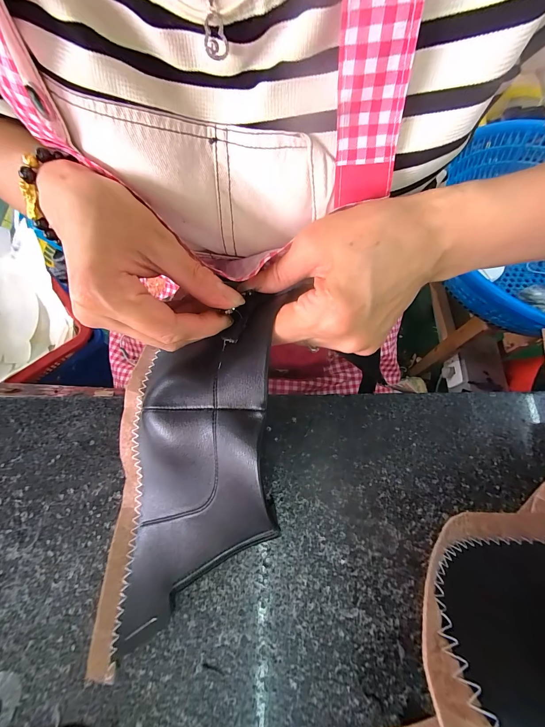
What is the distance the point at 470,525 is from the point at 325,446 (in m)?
0.101

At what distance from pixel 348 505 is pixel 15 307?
28.08 inches

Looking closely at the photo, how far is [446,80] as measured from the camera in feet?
0.434

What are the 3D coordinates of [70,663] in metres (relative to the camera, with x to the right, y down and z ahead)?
(-0.123, 0.183, 0.181)

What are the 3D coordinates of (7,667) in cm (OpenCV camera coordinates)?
(-16.0, 18.4, 18.0)

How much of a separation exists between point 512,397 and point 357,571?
0.186 metres

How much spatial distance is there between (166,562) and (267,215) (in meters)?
0.231

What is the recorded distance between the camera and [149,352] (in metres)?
0.229

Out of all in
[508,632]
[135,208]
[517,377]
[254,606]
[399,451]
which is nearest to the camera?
[508,632]

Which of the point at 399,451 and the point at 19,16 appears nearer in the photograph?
the point at 19,16

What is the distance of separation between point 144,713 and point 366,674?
134 mm

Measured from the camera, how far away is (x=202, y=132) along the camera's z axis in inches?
6.50

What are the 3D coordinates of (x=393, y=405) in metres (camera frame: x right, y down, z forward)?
(0.098, 0.034, 0.242)

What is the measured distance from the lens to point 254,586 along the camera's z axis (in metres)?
0.198

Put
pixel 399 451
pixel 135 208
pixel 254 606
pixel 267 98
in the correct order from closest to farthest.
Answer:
1. pixel 267 98
2. pixel 135 208
3. pixel 254 606
4. pixel 399 451

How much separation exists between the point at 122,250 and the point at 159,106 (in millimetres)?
76

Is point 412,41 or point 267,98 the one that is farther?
point 267,98

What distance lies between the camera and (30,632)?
0.186 m

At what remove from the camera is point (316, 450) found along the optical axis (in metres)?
0.229

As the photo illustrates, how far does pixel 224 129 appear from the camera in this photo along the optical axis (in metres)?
0.162

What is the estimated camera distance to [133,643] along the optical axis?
0.181m

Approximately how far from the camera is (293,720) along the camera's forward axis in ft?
0.577

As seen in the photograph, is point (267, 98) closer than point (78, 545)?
Yes
